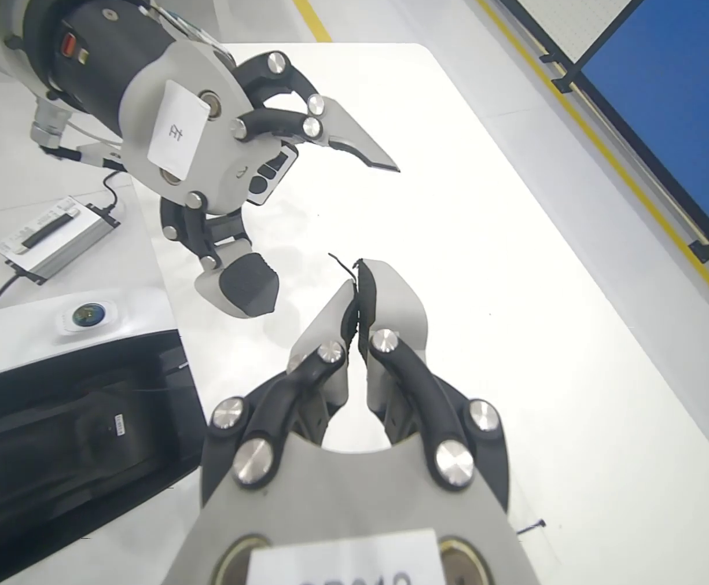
1. I need to know if pixel (231, 379) is closer than 20in to the camera. Yes or no?
yes
2. Next: pixel (569, 452) or pixel (133, 374), which is closer to the camera? Reply in plain English.
The nearer one is pixel (569, 452).
3. What's the distance from my viewpoint to pixel (171, 373)? Reply in plain English.
It's roughly 24.5in from the lens.
4. Pick the nearer of pixel (480, 191) and pixel (159, 342). Reply in plain English.
Pixel (480, 191), I think.
5. please estimate depth for pixel (256, 28)
Reply in plain English.
The camera is 50.0in from pixel (256, 28).
